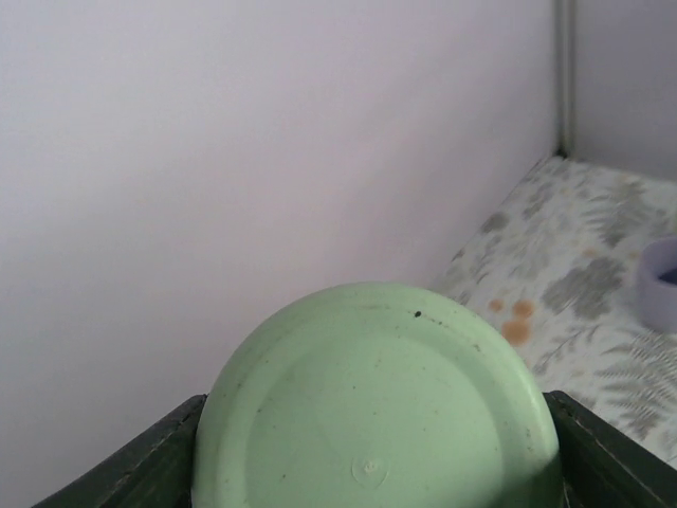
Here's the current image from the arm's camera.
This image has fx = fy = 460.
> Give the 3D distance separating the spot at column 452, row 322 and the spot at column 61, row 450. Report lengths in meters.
0.466 meters
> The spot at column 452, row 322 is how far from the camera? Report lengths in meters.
0.078 meters
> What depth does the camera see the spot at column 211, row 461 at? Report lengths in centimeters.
7.5 centimeters
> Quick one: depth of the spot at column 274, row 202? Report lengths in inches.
18.9 inches
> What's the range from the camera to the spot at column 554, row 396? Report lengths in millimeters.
84 millimeters
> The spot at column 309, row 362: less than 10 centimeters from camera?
Yes
